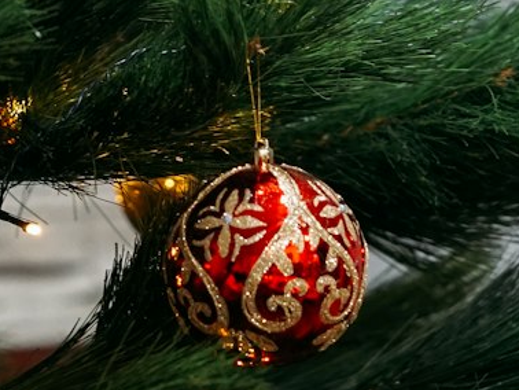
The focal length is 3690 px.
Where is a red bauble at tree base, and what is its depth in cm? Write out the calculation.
Location: (267, 261)
Opposite edges: (198, 194), (342, 334)
Apparent size = √((342 - 198)² + (334 - 194)²) = 201 px
Physical size ≈ 8.0 cm
Distance = focal length · physical size / apparent size = 3690 · 8.0 / 201 = 146.9 cm
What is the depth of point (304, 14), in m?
1.499
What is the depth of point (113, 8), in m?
1.496
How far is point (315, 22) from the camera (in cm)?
150.7
